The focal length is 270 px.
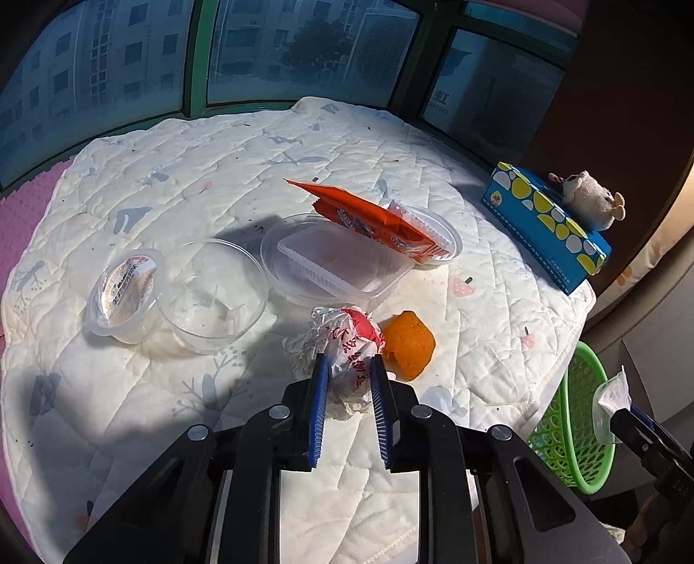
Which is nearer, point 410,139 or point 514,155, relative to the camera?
point 410,139

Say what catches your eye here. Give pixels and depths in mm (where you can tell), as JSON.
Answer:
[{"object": "basket", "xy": [573, 425]}, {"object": "blue tissue box", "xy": [547, 226], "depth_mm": 295}, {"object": "orange peel", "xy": [410, 345], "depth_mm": 170}, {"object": "clear tray", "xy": [338, 265]}, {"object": "clear bowl", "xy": [213, 295]}, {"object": "plush toy", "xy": [586, 198]}]

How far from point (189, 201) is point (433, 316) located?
0.272m

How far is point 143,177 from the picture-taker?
0.252m

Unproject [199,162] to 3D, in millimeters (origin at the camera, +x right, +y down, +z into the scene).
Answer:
(-203, -184, 296)

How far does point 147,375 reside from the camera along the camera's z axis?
0.132 m

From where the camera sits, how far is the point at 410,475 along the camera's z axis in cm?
13.3

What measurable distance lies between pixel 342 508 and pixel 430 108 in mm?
1005

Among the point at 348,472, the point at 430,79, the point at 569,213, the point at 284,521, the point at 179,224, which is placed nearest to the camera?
the point at 284,521

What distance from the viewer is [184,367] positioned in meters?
0.144

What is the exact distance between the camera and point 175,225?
0.704 feet

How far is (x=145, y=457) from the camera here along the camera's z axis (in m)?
0.100

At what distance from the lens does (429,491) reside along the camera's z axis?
4.8 cm

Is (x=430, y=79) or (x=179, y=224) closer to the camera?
(x=179, y=224)

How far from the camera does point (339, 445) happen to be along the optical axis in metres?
0.139

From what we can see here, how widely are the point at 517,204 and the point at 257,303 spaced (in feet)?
1.275

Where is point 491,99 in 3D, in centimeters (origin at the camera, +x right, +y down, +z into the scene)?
(48.0, -64.6, 60.6)
